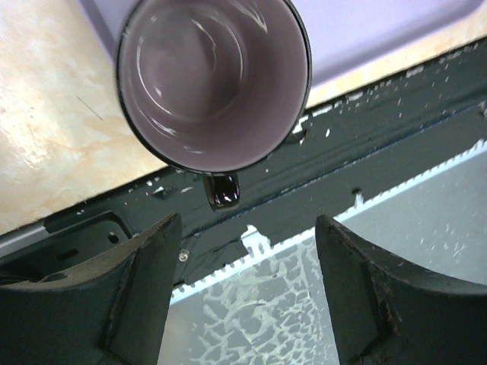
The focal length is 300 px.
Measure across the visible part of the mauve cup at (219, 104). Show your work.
True size ≈ 8.5 cm
Opposite edges: (121, 104), (304, 104)
Apparent size = 304 − 121 = 183 px
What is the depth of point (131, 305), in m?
0.09
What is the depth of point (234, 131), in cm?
18.0
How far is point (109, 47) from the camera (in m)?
0.18
